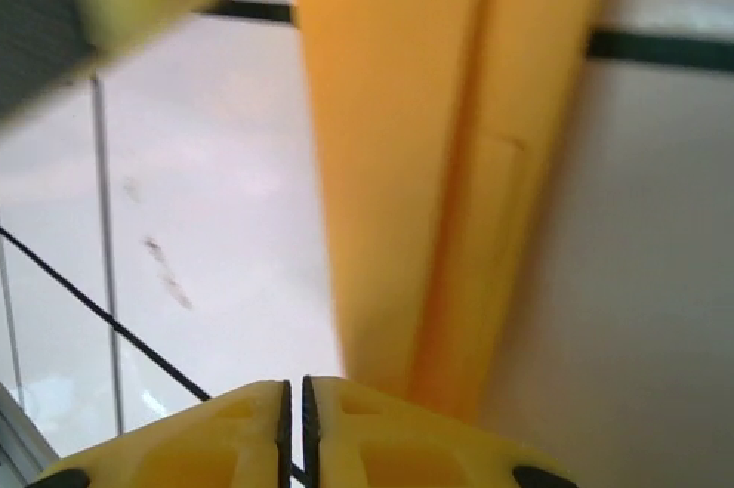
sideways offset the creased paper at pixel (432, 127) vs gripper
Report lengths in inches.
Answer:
Right: 0.7 inches.
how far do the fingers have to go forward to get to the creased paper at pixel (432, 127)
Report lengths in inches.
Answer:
About 0.4 inches.
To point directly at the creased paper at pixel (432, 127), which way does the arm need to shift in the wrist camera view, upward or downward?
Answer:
Up.
